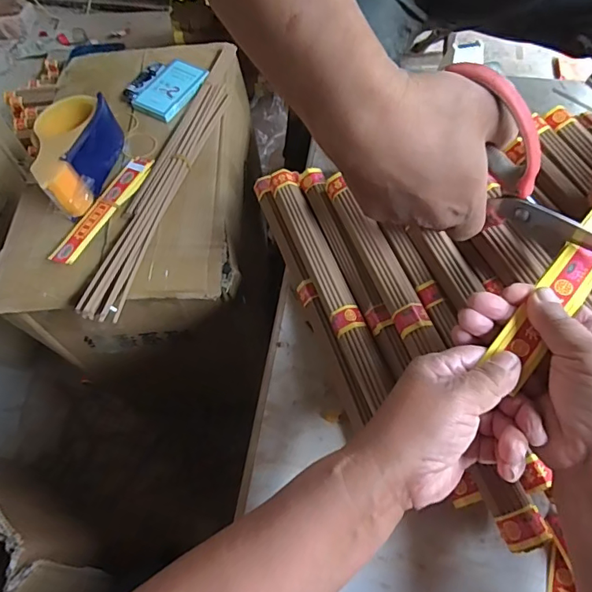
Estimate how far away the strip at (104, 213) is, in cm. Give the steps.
Edges: (146, 159), (59, 263)
True size ≈ 15.5 cm
Size in pixels = √((146 − 59)² + (263 − 159)²) = 136 px
Focal length ≈ 460 px
Depth = focal length × true size ÷ size in pixels = 460 × 15.5 ÷ 136 = 52.4 cm
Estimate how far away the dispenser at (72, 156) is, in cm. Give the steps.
Edges: (79, 94), (78, 218)
True size ≈ 14.6 cm
Size in pixels = √((79 − 78)² + (218 − 94)²) = 124 px
Depth = focal length × true size ÷ size in pixels = 460 × 14.6 ÷ 124 = 54.2 cm
